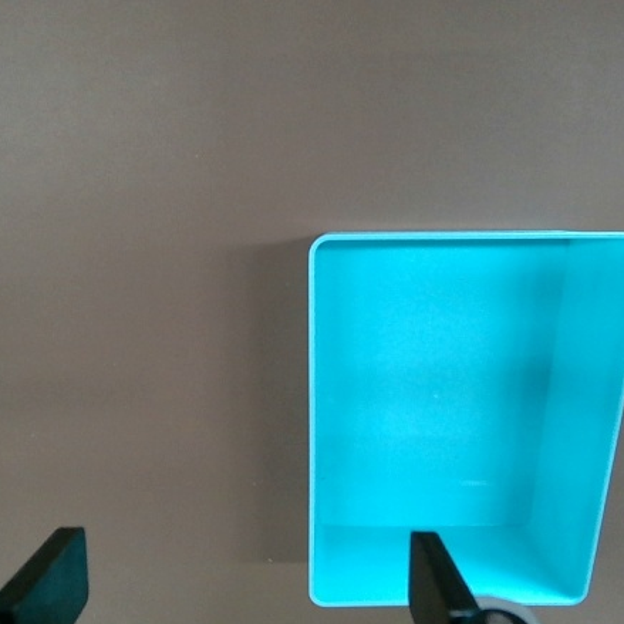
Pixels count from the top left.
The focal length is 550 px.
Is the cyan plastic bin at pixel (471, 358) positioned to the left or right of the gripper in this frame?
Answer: Right.
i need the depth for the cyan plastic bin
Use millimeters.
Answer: 516 mm.
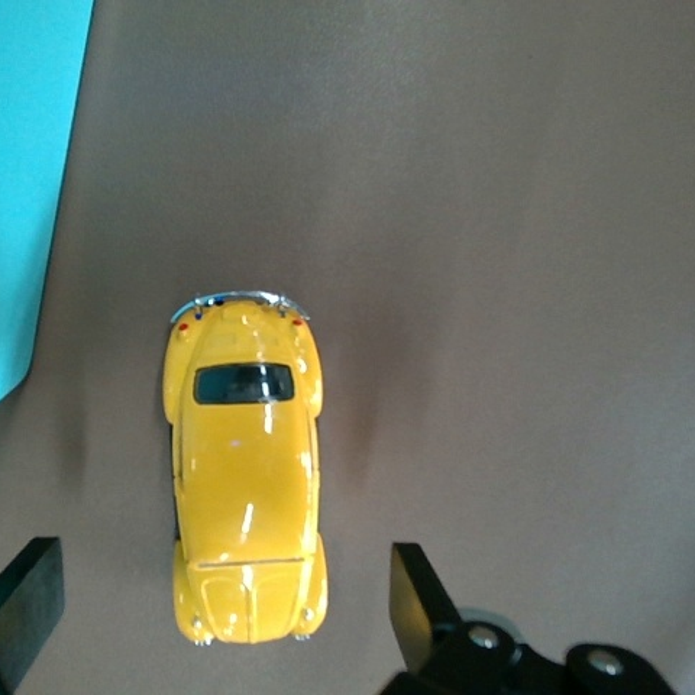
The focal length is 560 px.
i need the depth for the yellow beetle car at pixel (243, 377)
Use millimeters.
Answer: 161 mm.
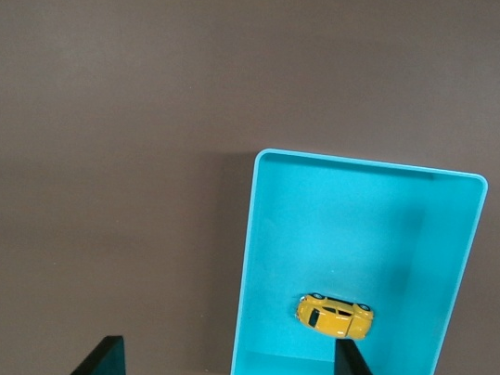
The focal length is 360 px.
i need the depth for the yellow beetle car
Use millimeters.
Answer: 487 mm.
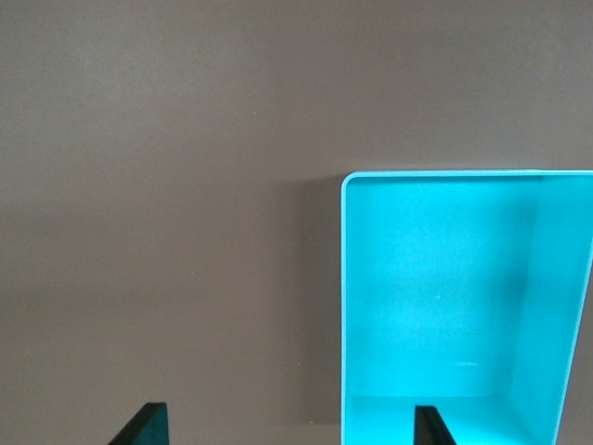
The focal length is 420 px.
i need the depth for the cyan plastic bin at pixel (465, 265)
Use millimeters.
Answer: 511 mm.
